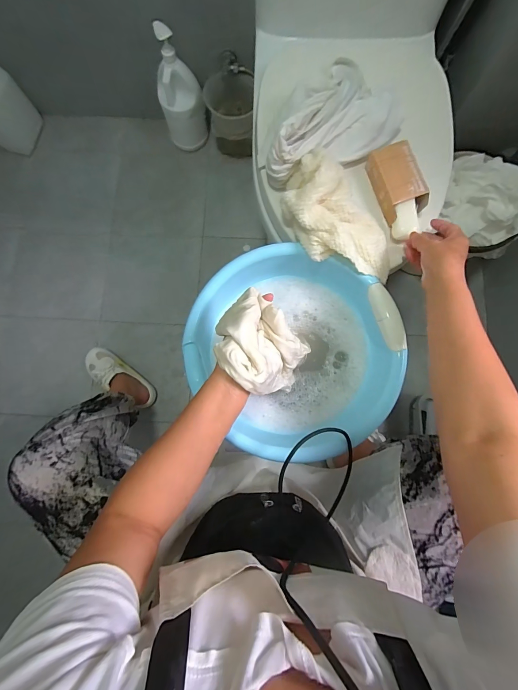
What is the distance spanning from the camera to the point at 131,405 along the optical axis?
2.420 feet

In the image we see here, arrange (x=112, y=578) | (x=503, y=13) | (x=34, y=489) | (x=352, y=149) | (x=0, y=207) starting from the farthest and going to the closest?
(x=0, y=207) → (x=503, y=13) → (x=352, y=149) → (x=34, y=489) → (x=112, y=578)

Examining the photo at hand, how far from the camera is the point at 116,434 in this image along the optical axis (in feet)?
2.06

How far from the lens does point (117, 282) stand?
904 mm

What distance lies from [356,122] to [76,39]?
919 millimetres

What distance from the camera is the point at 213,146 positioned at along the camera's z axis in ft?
3.34

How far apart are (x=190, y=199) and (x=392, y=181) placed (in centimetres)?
71.2

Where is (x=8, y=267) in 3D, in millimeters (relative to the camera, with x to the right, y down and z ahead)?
(-820, -252, 978)

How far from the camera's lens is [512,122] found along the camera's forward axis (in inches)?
26.44

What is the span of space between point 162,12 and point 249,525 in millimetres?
1207

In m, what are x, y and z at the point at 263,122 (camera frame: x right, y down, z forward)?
(0.008, -0.408, 0.547)

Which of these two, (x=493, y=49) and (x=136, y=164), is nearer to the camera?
(x=493, y=49)

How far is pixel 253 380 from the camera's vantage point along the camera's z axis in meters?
0.35

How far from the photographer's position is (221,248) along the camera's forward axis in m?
0.98

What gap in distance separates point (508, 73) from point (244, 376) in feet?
2.69

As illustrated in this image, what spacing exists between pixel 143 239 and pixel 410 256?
0.76 m

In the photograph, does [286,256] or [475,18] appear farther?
[475,18]

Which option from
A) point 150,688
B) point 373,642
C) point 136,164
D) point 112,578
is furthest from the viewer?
point 136,164

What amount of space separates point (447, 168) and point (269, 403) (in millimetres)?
529

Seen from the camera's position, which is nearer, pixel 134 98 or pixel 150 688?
pixel 150 688

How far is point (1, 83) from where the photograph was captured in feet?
2.98

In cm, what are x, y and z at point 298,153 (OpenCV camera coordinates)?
(6.1, -30.1, 46.9)

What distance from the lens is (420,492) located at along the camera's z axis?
442 mm
